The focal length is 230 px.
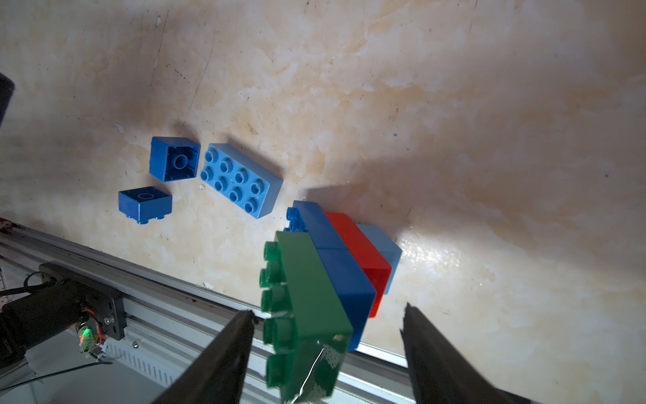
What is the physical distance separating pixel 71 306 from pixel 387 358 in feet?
1.38

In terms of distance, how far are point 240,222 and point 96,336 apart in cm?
32.0

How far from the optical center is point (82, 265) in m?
0.33

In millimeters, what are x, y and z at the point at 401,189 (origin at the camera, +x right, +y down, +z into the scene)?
(53, -6, 158)

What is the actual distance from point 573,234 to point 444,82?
0.11 m

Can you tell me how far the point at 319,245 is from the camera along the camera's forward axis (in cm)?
12.0

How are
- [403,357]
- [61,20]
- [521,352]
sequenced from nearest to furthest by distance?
[521,352] → [403,357] → [61,20]

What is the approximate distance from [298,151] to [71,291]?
39.8 cm

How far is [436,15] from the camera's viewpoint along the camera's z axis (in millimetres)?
133

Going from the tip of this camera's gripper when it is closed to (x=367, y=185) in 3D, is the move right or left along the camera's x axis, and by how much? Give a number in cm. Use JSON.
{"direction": "right", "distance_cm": 3.0}

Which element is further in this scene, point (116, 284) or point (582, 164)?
point (116, 284)

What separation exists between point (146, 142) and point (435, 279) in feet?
0.99

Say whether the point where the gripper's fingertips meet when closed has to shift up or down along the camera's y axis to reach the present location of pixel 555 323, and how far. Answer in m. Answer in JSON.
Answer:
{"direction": "down", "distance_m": 0.021}

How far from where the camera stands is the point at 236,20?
179 millimetres

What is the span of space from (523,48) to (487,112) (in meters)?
0.03

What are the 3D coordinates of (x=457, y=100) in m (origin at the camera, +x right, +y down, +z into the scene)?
(0.080, -0.056, 0.137)

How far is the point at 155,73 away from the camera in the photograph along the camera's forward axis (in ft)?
0.72

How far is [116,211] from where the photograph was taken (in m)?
0.28

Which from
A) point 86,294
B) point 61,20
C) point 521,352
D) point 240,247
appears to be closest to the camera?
point 521,352

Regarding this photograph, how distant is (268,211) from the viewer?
7.66 inches

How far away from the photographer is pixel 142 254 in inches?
11.01

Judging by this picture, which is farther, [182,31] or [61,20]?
[61,20]

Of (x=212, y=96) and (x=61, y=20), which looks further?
(x=61, y=20)

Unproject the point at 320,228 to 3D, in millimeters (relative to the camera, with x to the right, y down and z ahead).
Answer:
(-3, 17, 137)

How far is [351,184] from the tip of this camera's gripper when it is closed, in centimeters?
9.8

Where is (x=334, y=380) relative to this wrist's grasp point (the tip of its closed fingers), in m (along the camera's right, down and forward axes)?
(0.003, 0.010, -0.014)

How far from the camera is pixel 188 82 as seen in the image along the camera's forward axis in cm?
20.7
